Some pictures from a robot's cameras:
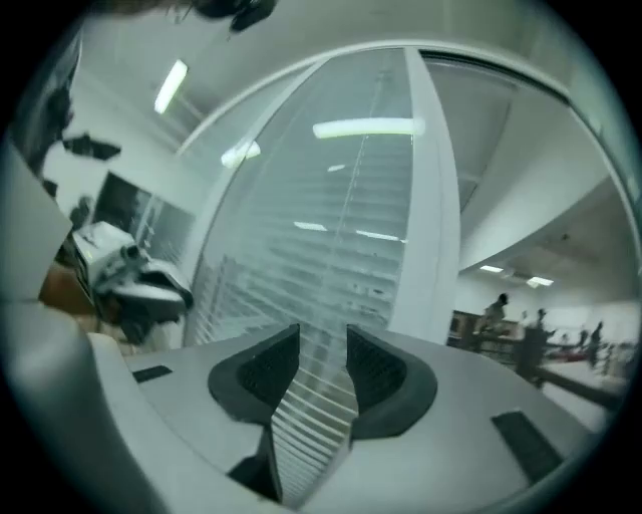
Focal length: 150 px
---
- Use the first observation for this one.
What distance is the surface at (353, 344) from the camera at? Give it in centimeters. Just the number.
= 9
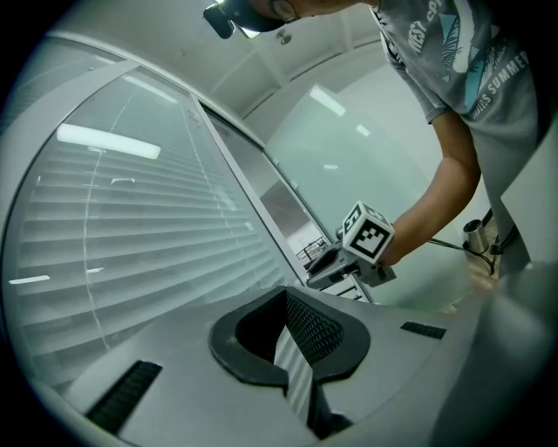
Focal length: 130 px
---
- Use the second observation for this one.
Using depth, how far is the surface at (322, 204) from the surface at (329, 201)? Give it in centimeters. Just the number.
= 8
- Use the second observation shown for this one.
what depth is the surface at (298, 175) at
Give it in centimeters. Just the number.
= 140
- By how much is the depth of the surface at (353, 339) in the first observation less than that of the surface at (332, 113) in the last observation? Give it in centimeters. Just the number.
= 95
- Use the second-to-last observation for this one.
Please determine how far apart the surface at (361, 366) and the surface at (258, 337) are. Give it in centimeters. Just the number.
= 6
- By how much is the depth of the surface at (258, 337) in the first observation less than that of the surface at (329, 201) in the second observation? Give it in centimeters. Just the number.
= 119
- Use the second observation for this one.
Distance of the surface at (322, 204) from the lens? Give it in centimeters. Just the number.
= 131
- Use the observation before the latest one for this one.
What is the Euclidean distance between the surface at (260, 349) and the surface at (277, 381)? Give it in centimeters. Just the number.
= 3
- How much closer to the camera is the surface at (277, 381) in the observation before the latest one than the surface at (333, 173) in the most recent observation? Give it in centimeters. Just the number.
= 111
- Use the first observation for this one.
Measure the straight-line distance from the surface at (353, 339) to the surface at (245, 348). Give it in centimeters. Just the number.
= 6
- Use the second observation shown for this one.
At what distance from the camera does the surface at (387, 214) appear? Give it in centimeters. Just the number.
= 98
